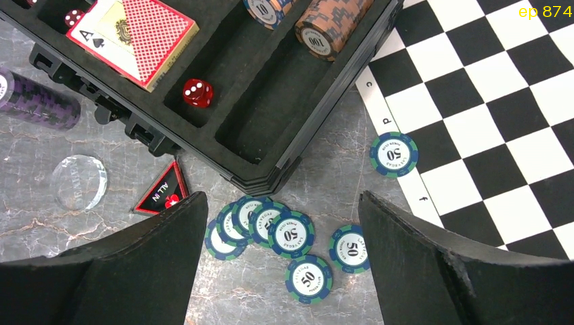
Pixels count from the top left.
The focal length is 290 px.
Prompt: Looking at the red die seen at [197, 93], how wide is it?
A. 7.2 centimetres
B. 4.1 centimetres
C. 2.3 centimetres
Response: C

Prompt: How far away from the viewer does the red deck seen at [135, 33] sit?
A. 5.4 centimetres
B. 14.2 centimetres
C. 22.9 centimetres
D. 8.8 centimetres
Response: C

